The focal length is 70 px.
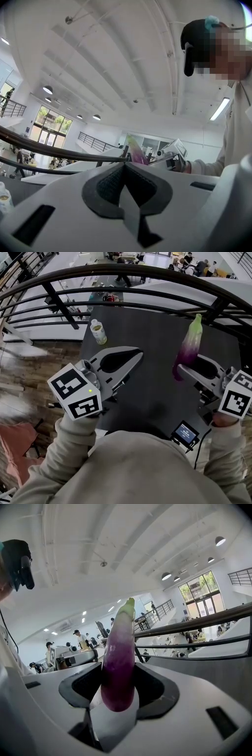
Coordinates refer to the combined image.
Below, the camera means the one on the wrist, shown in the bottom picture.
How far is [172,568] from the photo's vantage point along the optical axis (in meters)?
4.076

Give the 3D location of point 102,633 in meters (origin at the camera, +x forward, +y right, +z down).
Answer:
(2.884, -0.956, 0.152)

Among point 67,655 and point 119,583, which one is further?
point 119,583

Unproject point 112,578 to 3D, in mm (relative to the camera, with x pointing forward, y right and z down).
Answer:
(3024, -594, -2424)

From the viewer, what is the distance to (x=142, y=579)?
13.859 feet

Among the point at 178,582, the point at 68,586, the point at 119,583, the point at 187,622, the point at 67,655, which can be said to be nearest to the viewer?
the point at 67,655

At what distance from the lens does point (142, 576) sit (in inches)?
166.50

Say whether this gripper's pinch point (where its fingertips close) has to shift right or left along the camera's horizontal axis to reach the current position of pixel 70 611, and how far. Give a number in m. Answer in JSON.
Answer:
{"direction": "left", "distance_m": 1.779}

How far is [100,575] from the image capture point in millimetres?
2702

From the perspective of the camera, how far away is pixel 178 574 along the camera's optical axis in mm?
4395

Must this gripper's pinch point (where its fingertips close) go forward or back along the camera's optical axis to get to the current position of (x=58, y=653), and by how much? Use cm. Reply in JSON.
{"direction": "forward", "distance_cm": 6.4}

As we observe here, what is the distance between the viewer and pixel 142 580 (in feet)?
13.845

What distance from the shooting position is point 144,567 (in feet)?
11.744

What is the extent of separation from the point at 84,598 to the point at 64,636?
529.8 centimetres

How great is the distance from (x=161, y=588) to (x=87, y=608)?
6304 mm

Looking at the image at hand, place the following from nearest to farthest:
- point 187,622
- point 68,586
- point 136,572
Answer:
point 187,622, point 68,586, point 136,572

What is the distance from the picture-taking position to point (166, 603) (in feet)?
18.482

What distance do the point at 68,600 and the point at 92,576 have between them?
4.809 feet

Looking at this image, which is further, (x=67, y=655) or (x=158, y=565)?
(x=158, y=565)

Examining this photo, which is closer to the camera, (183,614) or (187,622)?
(187,622)

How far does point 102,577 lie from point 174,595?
19.660ft

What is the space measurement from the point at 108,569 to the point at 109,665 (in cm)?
403.5

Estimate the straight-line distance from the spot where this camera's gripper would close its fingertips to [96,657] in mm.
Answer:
89

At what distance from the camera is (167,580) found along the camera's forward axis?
5.222 m

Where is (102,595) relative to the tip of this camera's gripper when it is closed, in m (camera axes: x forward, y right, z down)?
(2.592, -0.918, -1.420)

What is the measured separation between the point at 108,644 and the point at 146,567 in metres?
5.323

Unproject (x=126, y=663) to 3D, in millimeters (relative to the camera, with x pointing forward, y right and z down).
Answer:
(90, 1, 42)
